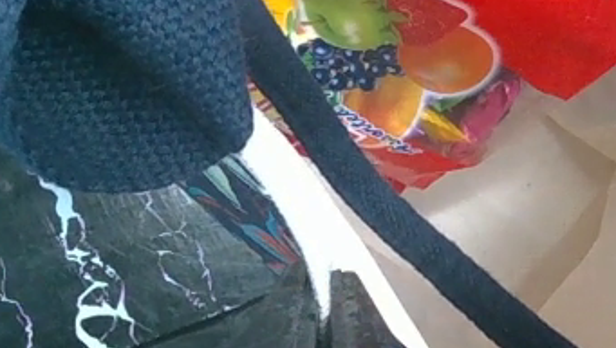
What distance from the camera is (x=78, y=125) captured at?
9.6 centimetres

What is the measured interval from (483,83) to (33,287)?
0.219 metres

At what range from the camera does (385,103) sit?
29.5 cm

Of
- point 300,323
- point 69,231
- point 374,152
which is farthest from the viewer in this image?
point 69,231

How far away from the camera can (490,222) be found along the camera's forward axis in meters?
0.404

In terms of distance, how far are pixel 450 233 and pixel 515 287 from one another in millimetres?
52

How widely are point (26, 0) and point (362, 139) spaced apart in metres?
0.224

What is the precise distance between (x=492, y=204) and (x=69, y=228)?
0.208 m

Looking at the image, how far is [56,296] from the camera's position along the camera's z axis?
36.1 cm

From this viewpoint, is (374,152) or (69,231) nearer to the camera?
(374,152)

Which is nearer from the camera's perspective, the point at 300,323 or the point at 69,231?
the point at 300,323

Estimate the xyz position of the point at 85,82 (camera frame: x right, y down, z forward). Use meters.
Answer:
(-0.026, -0.011, 0.094)

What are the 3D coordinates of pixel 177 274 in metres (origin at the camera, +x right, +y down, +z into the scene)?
(-0.061, 0.048, 0.372)

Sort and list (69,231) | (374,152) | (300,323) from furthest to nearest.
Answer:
(69,231), (374,152), (300,323)

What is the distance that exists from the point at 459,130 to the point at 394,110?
3.1cm

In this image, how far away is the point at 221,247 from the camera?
37.4cm

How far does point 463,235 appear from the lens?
401 mm

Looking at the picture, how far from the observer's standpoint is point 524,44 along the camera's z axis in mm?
264

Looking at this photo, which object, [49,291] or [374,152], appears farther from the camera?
[49,291]

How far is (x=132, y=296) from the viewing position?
36.9 centimetres

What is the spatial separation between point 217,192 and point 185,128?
0.870 feet

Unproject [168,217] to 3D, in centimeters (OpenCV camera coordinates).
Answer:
(-6.4, 2.0, 36.5)

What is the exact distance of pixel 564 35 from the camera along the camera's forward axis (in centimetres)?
25.7
